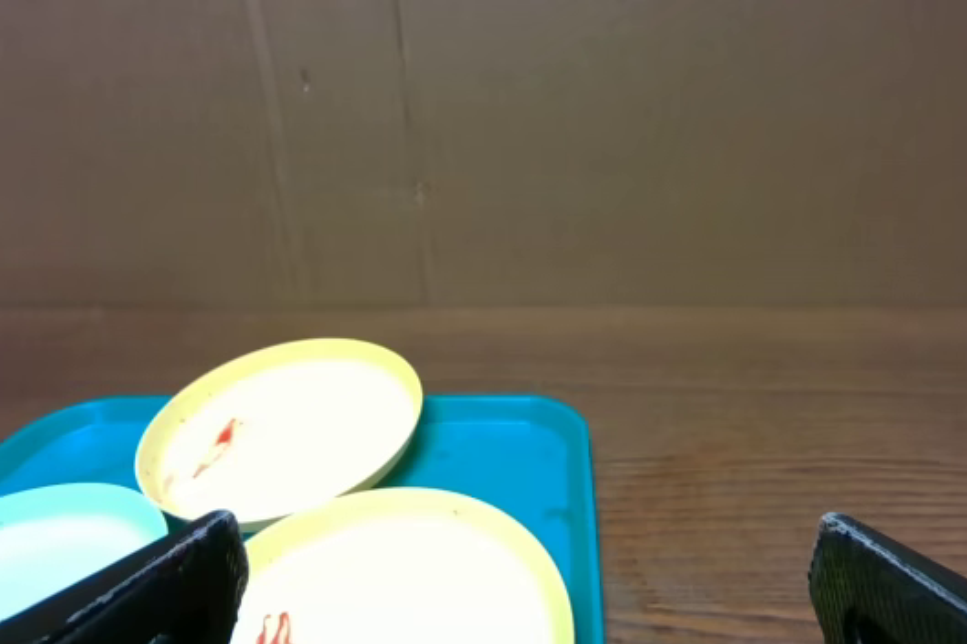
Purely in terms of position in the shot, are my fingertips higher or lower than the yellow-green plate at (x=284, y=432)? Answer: lower
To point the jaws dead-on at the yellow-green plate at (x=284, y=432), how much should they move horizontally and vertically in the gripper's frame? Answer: left by 6.9 inches; down by 6.8 inches
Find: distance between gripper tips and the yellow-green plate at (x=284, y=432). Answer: 14.7 inches
